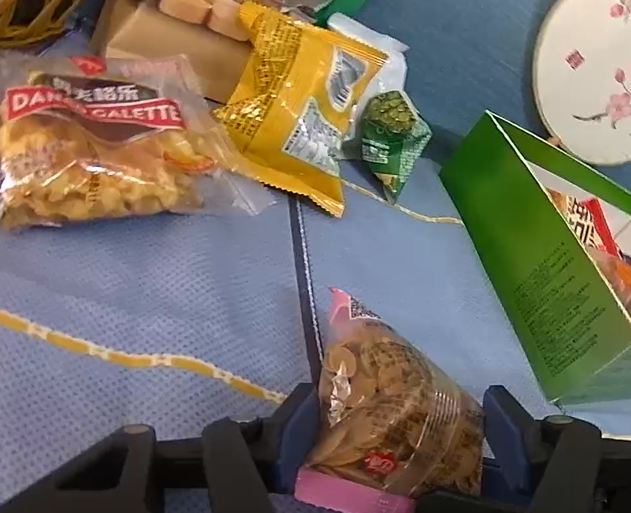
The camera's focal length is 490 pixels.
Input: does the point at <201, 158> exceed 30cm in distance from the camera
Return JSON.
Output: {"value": false}
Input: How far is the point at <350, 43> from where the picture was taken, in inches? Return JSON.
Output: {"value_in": 10.5}
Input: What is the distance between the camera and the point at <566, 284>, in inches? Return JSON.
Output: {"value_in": 9.9}
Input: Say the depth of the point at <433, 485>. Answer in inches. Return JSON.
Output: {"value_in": 5.1}
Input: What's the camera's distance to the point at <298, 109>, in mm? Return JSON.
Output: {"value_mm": 225}
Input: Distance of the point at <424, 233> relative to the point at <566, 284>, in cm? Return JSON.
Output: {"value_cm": 9.2}
